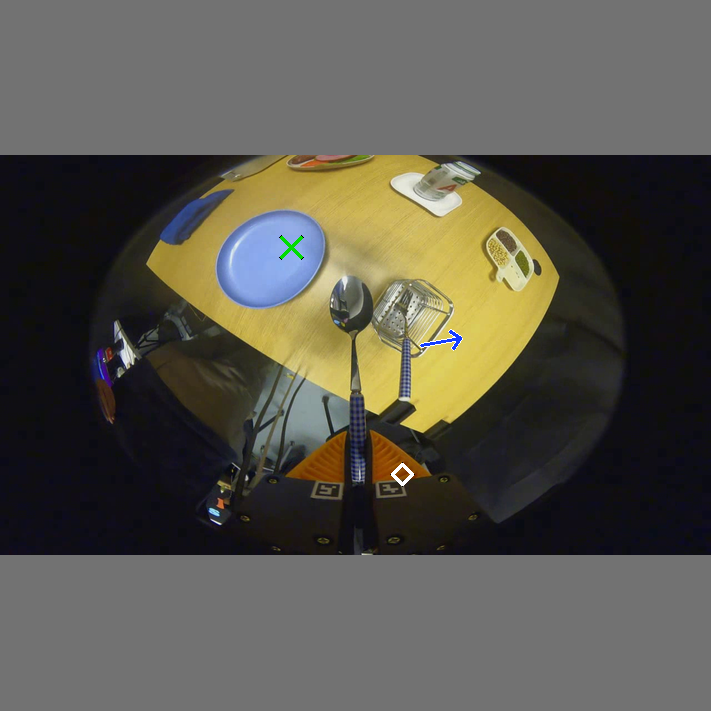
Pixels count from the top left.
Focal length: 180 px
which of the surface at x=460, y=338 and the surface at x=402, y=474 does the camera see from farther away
surface at x=460, y=338
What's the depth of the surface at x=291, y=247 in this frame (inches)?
9.1
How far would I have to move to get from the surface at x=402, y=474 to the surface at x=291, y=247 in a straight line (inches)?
14.0
